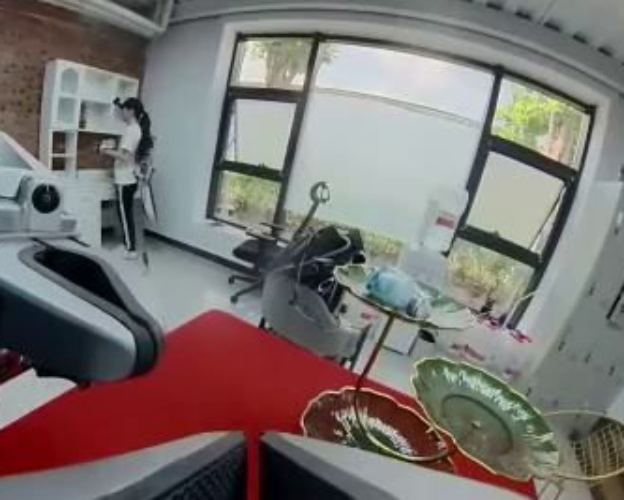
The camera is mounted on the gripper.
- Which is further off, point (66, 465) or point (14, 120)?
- Point (14, 120)
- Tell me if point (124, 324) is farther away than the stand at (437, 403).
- No
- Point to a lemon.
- No lemon in view
